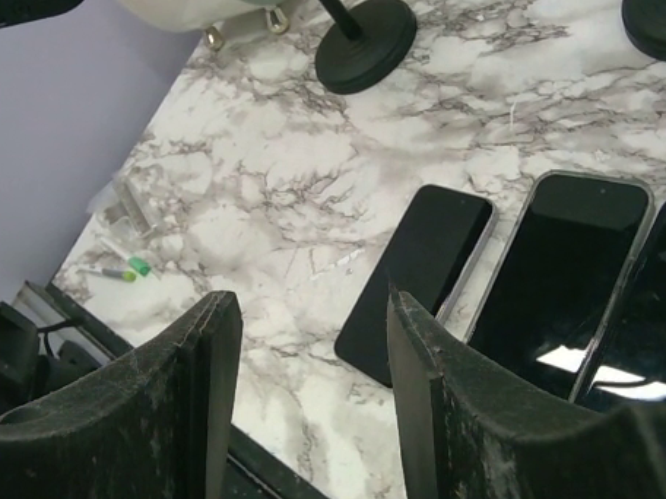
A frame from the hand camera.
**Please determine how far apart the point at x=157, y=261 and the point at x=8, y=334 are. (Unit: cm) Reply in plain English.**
Straight-line distance, the point at x=157, y=261 to the point at x=8, y=334: 17.0 centimetres.

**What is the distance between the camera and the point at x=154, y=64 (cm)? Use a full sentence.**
The distance between the lens and the point at x=154, y=64 is 82.9 centimetres.

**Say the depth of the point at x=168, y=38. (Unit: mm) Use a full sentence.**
From the viewpoint of this photo, the point at x=168, y=38 is 834 millimetres away.

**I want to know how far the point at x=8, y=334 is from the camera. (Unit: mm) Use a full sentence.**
The depth of the point at x=8, y=334 is 486 millimetres.

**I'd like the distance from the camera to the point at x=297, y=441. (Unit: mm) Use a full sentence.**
Seen from the camera, the point at x=297, y=441 lies at a depth of 412 millimetres.

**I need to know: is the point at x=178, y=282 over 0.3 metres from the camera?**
yep

